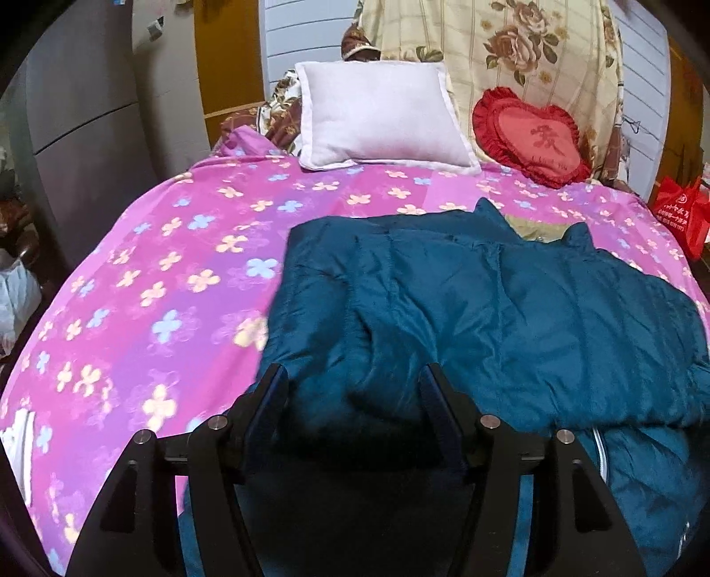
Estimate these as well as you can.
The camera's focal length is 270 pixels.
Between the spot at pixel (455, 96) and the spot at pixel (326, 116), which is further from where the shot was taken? the spot at pixel (455, 96)
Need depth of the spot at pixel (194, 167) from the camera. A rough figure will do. ~55 cm
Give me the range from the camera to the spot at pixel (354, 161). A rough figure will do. ~53 cm
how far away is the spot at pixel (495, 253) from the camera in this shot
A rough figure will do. ~18 cm
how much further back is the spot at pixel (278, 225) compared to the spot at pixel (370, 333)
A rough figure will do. ~20 cm
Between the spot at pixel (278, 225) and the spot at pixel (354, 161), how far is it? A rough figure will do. ~28 cm
